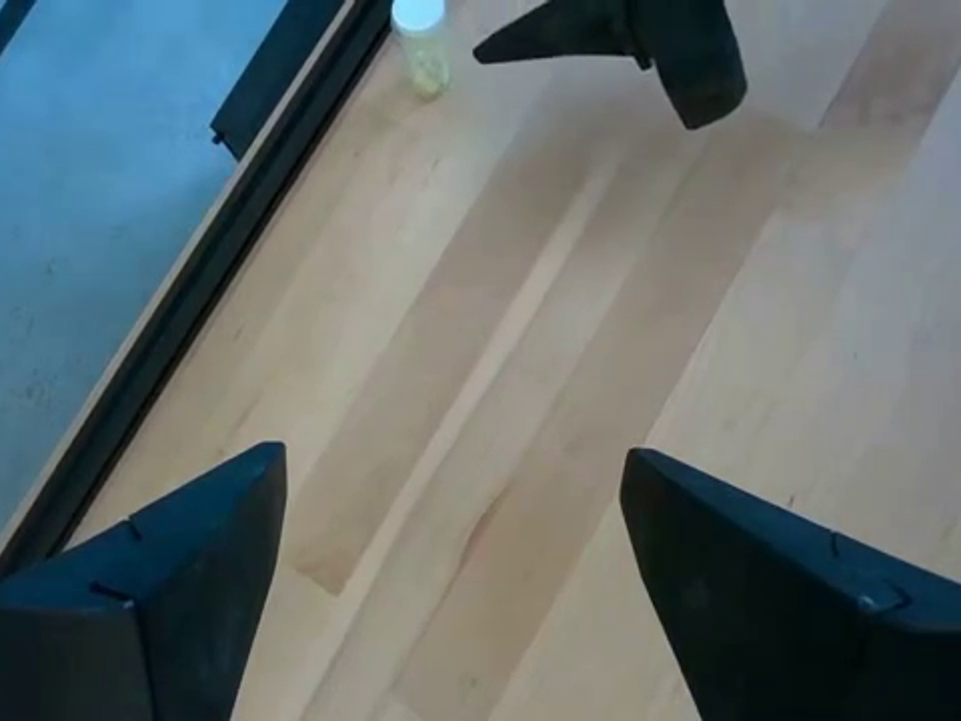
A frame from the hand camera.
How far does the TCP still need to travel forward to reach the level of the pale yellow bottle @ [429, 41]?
0.276 meters.
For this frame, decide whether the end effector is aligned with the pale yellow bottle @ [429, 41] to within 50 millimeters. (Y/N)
N.
